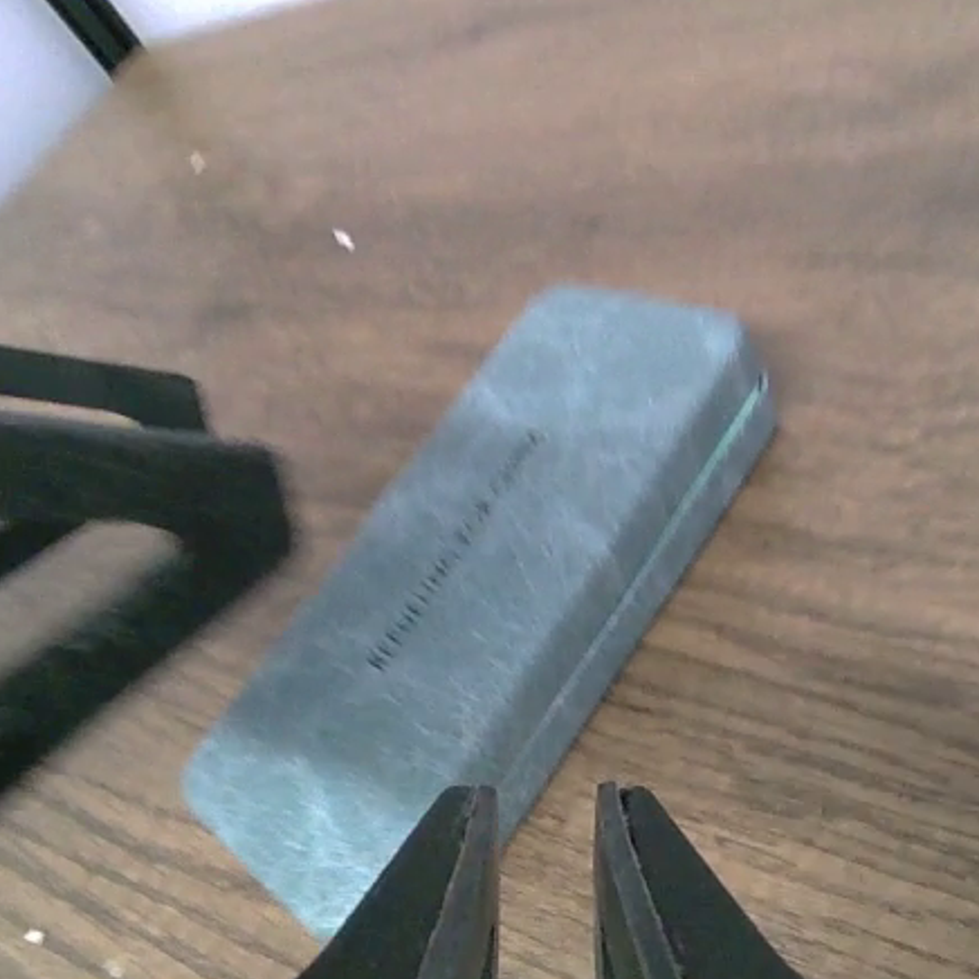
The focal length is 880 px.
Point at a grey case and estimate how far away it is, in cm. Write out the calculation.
Position in the image: (497, 589)
Endpoints: (279, 896), (703, 311)
Apparent size = √((703 − 279)² + (896 − 311)²) = 722 px
True size ≈ 15.7 cm
Distance = focal length × true size / apparent size = 880 × 15.7 / 722 = 19.1 cm
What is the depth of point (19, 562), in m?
0.178
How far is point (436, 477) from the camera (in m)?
0.215
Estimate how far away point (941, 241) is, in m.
0.234
